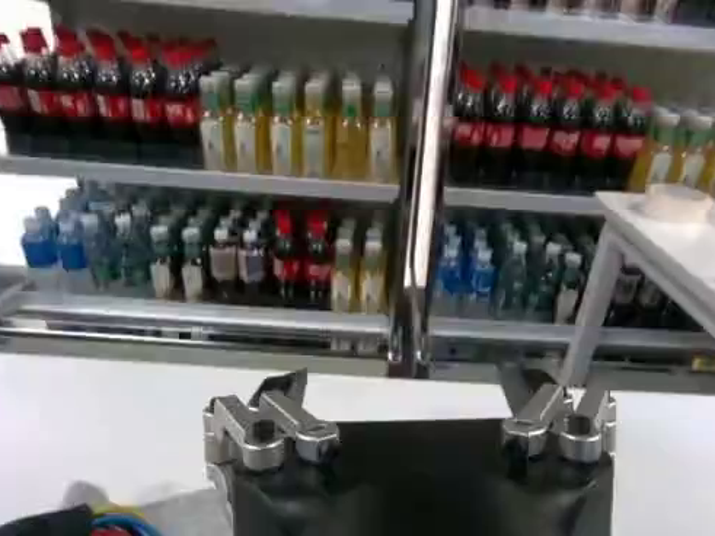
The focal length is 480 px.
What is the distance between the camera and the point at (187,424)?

around 12.7 in

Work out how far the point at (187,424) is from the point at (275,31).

around 46.5 in

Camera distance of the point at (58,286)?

around 47.0 in

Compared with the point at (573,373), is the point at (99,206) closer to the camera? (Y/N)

N

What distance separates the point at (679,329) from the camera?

around 44.7 in

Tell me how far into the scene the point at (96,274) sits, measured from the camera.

around 46.8 in

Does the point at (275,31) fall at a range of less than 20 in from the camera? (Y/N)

N

